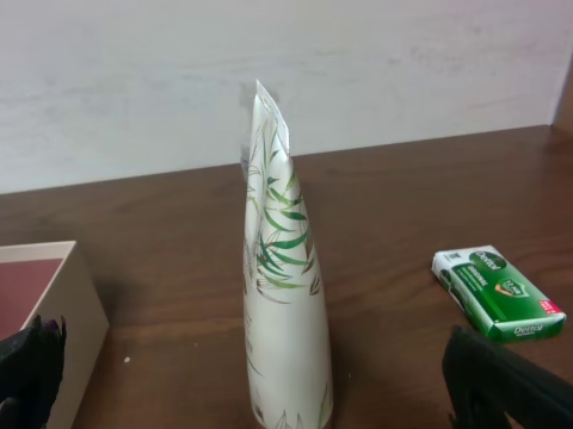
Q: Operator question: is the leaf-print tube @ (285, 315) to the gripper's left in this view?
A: no
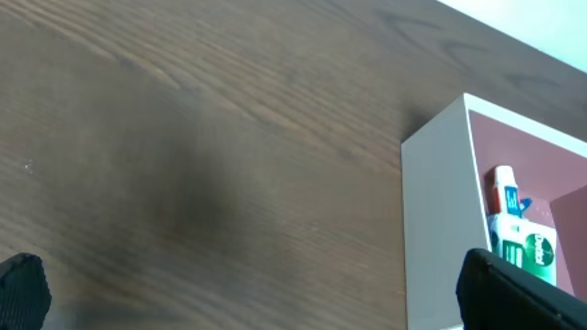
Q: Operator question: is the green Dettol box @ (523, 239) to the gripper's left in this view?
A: no
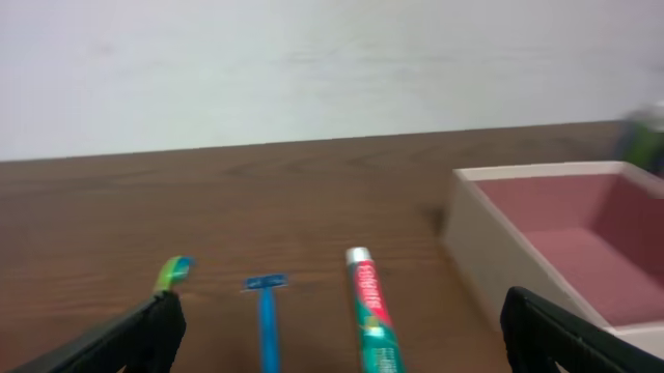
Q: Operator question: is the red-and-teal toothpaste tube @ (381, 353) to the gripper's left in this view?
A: no
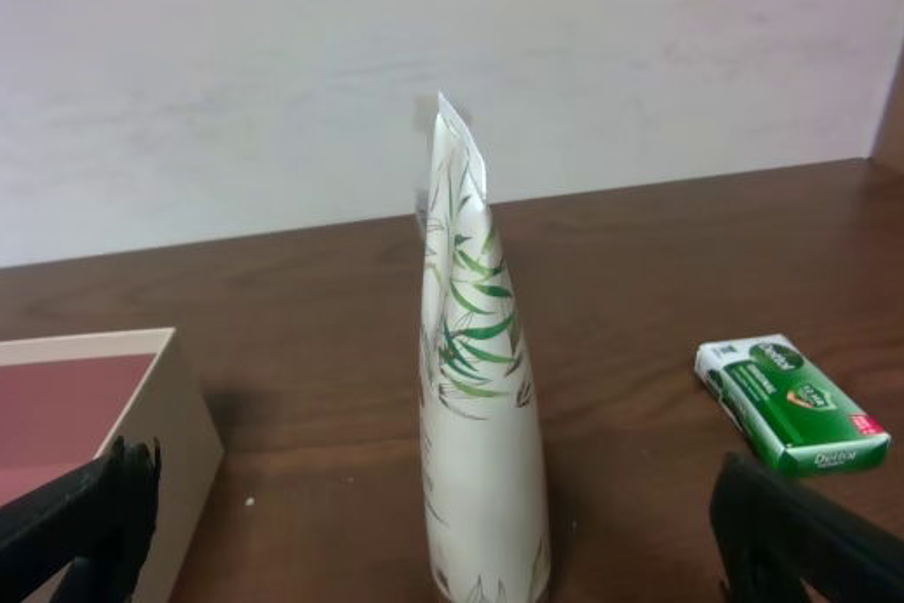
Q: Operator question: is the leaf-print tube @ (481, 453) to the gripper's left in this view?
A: no
